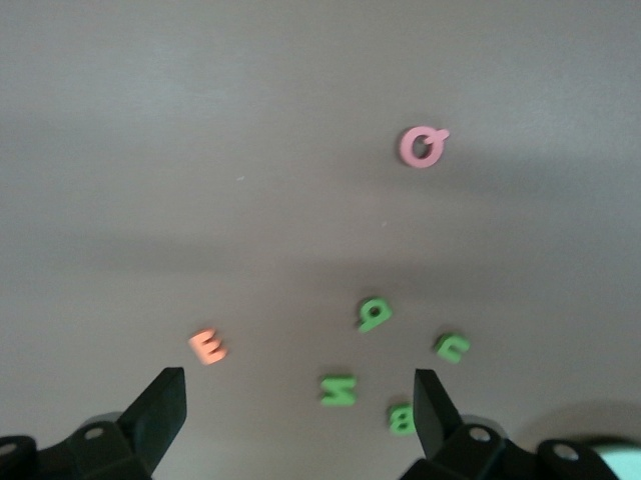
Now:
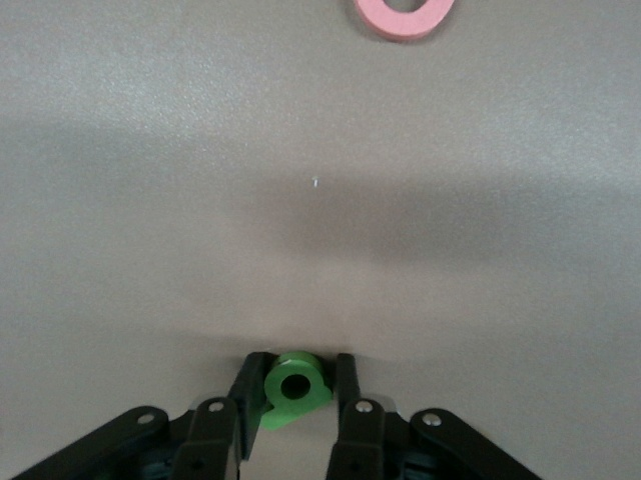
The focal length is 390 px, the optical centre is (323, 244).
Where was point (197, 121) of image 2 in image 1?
[333, 201]
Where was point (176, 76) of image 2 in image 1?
[324, 184]
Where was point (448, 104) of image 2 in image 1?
[437, 190]
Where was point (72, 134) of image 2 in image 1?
[278, 209]
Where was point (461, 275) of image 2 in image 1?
[445, 259]
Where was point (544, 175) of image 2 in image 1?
[479, 216]
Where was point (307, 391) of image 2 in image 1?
[380, 313]
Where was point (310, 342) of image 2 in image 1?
[380, 292]
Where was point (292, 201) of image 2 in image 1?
[373, 232]
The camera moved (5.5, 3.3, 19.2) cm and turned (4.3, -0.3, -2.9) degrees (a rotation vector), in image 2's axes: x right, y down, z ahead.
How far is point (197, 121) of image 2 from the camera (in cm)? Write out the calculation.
In image 1: (333, 201)
Lens distortion: small
Without the rotation = (333, 201) rotated by (-4.3, 0.3, 2.9) degrees = (336, 231)
Disparity in x = 336 - 197 = 139 px
Pixels from centre = 336 - 323 = 13 px
Depth = (focal length * move right - pixels from centre * move ahead) / disparity = (390 * 5.5 - 13 * 19.2) / 139 = (2145 - 249.6) / 139 = 1895.4 / 139 = 13.6 cm
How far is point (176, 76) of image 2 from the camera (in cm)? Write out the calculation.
In image 1: (324, 184)
Lens distortion: small
Without the rotation = (324, 184) rotated by (-4.3, 0.3, 2.9) degrees = (328, 214)
Disparity in x = 328 - 176 = 152 px
Pixels from centre = 328 - 323 = 5 px
Depth = (focal length * move right - pixels from centre * move ahead) / disparity = (390 * 5.5 - 5 * 19.2) / 152 = (2145 - 96) / 152 = 2049 / 152 = 13.5 cm
